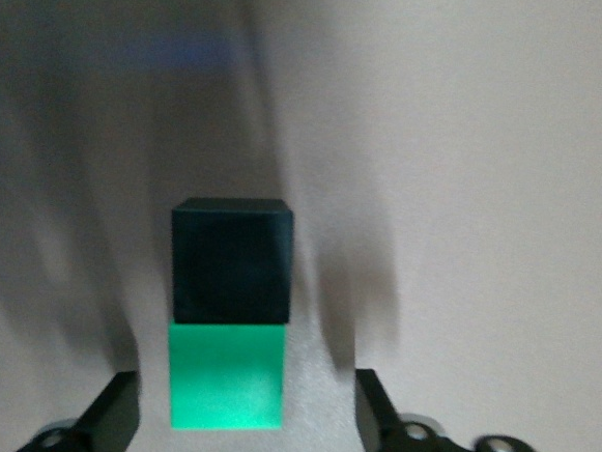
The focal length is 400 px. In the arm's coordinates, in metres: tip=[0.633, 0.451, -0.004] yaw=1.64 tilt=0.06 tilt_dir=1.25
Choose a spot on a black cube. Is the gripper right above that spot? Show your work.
Black cube: at (232, 258)
Spot straight below the gripper: (246, 379)
Gap right in the image ≈ -0.002 m
Gap up in the image ≈ 0.057 m
Image right, in the arm's axes = (cos(yaw), sin(yaw)) = (cos(1.64), sin(1.64)) = (-0.069, 0.998)
Image up, in the arm's axes = (-sin(yaw), cos(yaw)) = (-0.998, -0.069)
Move = gap right · image right + gap up · image up = -0.002 · (-0.069, 0.998) + 0.057 · (-0.998, -0.069) = (-0.057, -0.006) m
New position = tip + move = (0.633, 0.451) + (-0.057, -0.006) = (0.576, 0.445) m
Distance to move = √((-0.057)² + (-0.006)²) = 0.057 m
Lined up (within 0.02 m)? 0.057 ≥ 0.02, so no
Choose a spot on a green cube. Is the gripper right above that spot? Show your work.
Green cube: at (226, 377)
Spot straight below the gripper: (246, 379)
Gap right in the image ≈ -0.006 m
Gap up in the image ≈ 0.019 m
Image right, in the arm's axes = (cos(yaw), sin(yaw)) = (cos(1.64), sin(1.64)) = (-0.069, 0.998)
Image up, in the arm's axes = (-sin(yaw), cos(yaw)) = (-0.998, -0.069)
Move = gap right · image right + gap up · image up = -0.006 · (-0.069, 0.998) + 0.019 · (-0.998, -0.069) = (-0.019, -0.007) m
New position = tip + move = (0.633, 0.451) + (-0.019, -0.007) = (0.614, 0.444) m
Distance to move = √((-0.019)² + (-0.007)²) = 0.02025 m
Lined up (within 0.02 m)? 0.02025 ≥ 0.02, so no
